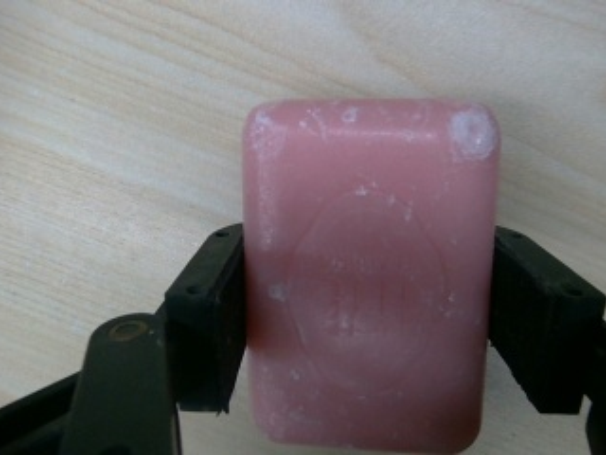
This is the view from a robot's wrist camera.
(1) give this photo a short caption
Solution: robot gripper with a pink soap bar over light wood
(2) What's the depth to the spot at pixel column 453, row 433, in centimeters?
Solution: 8.3 centimetres
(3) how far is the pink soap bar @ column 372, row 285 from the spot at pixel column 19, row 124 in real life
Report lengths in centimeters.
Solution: 11.5 centimetres
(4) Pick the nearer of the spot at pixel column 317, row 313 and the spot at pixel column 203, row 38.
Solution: The spot at pixel column 317, row 313
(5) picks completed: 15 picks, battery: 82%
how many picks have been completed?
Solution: 15 picks
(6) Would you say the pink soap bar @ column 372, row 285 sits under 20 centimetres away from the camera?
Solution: Yes
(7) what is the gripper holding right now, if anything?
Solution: it's holding a pink bar of soap between its two jaws.
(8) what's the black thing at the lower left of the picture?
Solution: it's one of the gripper's fingers.
